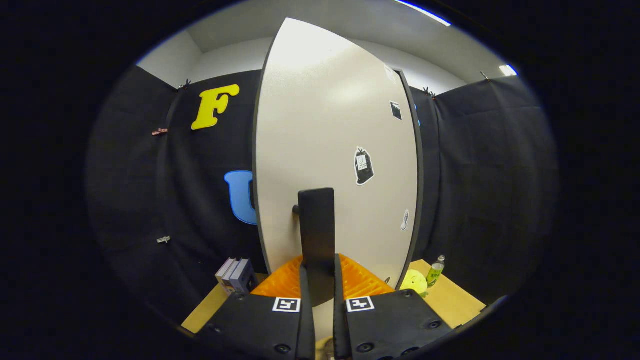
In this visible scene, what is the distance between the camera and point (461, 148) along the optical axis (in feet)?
2.483

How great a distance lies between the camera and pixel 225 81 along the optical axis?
60.3 centimetres

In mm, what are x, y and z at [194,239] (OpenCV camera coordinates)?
(-682, 320, 612)

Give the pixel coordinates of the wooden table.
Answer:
(452,300)

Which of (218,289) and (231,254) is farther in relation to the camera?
(231,254)

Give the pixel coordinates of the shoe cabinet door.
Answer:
[330, 150]

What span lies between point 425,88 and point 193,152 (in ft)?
5.345

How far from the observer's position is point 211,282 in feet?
2.048

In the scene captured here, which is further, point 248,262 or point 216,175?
point 216,175

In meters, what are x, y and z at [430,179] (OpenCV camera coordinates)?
(0.689, -0.051, 0.909)

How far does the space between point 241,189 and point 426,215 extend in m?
1.100

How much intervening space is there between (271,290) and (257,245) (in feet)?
2.369

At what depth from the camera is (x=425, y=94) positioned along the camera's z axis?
868 millimetres

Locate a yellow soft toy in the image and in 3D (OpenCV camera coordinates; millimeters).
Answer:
(415, 281), at (336, 401, 437)

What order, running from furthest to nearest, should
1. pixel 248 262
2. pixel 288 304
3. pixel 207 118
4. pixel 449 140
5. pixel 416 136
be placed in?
1. pixel 449 140
2. pixel 207 118
3. pixel 248 262
4. pixel 416 136
5. pixel 288 304

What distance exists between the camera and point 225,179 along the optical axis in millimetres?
657

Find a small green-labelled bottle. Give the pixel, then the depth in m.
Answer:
[435, 272], 0.429 m

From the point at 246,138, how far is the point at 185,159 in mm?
371

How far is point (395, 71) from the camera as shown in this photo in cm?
27.6

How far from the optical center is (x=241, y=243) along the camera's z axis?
68.1cm

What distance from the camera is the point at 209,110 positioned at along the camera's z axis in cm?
60.8
